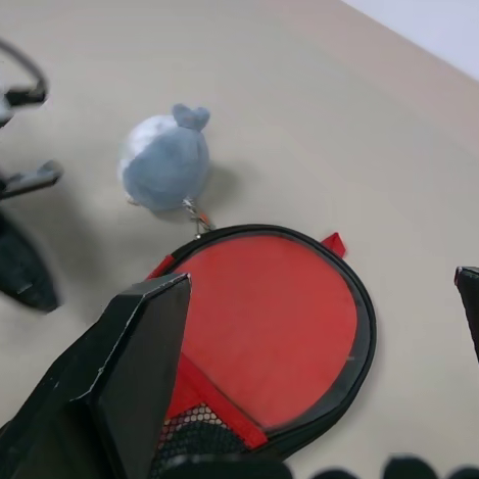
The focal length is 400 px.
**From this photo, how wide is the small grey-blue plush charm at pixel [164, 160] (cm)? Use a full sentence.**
The true width of the small grey-blue plush charm at pixel [164, 160] is 6.6 centimetres.

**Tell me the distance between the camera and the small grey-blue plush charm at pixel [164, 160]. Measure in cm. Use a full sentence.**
Along the camera's viewing axis, the small grey-blue plush charm at pixel [164, 160] is 30.2 centimetres out.

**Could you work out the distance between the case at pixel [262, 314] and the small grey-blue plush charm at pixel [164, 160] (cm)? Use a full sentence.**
A straight line from the case at pixel [262, 314] to the small grey-blue plush charm at pixel [164, 160] would be 13.6 centimetres long.

